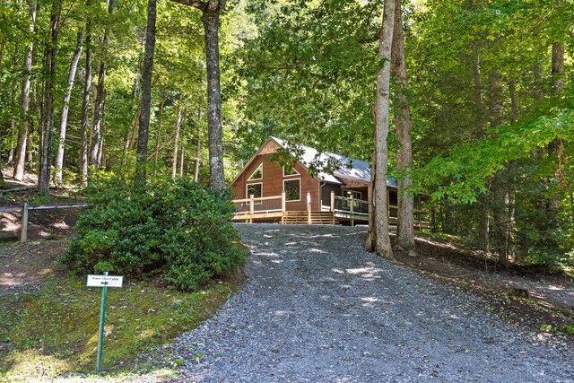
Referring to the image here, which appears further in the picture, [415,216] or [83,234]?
[415,216]

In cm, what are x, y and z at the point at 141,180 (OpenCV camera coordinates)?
(-276, -20, 748)

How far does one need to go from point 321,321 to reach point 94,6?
36.8 feet

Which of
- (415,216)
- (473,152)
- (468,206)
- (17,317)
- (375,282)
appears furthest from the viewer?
(415,216)

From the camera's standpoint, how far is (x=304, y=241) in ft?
38.6

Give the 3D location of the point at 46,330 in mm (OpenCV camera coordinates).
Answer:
(-2962, 1710, 4859)

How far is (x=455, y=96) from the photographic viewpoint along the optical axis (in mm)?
15914

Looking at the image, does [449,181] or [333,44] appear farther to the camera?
[449,181]

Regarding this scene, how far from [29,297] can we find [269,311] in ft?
11.2

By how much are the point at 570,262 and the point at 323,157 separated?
13.2 meters

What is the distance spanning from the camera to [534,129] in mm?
5477

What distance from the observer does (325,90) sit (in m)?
11.8

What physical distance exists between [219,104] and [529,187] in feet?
29.7

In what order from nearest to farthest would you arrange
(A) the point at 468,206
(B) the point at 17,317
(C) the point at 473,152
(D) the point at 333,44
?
(B) the point at 17,317 < (C) the point at 473,152 < (D) the point at 333,44 < (A) the point at 468,206

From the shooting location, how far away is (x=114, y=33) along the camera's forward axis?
1354 centimetres

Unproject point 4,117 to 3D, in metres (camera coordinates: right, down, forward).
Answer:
(-9.67, -2.55, 13.51)

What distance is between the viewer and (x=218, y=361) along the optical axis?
4.40 meters

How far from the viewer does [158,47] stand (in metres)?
15.4

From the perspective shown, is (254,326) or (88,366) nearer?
(88,366)

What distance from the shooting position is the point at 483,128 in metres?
13.9

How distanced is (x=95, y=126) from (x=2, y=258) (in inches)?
425

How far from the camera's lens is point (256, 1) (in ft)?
39.7

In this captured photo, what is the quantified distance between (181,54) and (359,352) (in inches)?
551
